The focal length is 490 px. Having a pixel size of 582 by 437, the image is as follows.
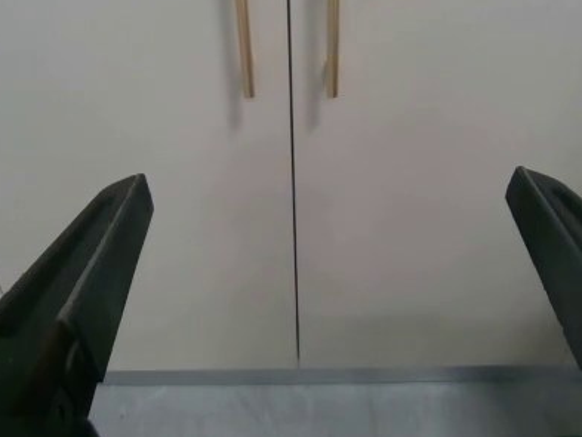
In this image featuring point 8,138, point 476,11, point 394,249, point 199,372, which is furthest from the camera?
point 199,372

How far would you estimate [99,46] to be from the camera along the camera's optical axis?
0.45m

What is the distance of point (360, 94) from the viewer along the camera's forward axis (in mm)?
484

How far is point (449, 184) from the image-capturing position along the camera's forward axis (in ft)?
1.81

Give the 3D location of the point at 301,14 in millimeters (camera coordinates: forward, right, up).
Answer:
(436, 9, 186)

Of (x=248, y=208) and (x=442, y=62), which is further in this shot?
(x=248, y=208)

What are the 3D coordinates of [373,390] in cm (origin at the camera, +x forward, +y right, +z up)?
(86.6, 14.7, -30.6)

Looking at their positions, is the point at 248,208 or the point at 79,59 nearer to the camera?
the point at 79,59

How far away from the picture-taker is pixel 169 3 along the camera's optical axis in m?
0.43

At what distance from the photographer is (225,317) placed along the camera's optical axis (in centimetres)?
69.1

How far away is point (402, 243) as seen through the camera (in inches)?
23.87

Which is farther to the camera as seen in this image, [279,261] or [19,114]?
[279,261]

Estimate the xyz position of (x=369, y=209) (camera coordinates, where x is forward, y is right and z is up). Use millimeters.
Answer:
(573, 92, 11)

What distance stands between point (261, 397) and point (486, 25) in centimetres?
68.9

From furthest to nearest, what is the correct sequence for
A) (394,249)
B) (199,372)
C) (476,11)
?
(199,372), (394,249), (476,11)

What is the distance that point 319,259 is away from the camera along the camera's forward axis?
62.2cm

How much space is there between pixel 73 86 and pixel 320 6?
254 millimetres

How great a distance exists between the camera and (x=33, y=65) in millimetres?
465

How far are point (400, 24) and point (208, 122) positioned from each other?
0.21 meters

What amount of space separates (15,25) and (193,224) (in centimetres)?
27.0

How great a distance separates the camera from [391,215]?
1.897 feet

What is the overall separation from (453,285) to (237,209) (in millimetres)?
309

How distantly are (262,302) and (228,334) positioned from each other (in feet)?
0.28
